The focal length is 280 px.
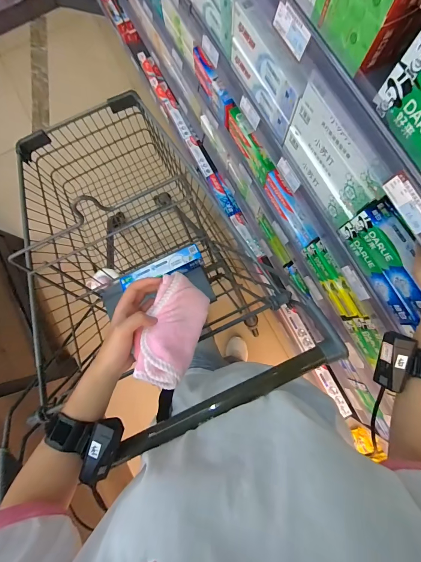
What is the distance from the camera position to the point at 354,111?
0.358m

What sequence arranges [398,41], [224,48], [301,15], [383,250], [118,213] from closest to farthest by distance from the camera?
1. [398,41]
2. [301,15]
3. [383,250]
4. [224,48]
5. [118,213]

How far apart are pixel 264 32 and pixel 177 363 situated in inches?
21.60

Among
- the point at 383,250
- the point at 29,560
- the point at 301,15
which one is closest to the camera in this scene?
the point at 29,560

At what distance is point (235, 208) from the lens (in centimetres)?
117.1

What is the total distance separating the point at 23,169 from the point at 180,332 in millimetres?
696

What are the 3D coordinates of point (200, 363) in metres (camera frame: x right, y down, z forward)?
(-0.023, 0.194, 0.649)

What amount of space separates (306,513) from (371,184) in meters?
0.414

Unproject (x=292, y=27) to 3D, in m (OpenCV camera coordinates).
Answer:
(0.112, -0.346, 0.375)

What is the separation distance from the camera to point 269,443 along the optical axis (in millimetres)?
279

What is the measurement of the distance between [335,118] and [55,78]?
1964 mm

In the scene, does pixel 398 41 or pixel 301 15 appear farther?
pixel 301 15

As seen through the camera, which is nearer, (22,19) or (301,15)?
(301,15)

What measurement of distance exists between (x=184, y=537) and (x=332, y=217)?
51.2cm

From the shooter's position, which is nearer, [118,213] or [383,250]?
[383,250]

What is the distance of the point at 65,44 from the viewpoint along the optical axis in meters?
1.675

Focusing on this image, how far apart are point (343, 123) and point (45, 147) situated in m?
0.808

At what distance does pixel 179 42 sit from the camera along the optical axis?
33.52 inches

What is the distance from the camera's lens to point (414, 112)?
0.288 metres

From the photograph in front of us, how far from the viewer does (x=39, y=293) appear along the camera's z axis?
2.011ft

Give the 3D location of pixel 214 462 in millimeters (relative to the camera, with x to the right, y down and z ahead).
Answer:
(4, 175, 267)

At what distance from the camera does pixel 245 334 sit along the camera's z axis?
1.297 meters

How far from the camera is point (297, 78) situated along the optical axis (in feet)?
1.410
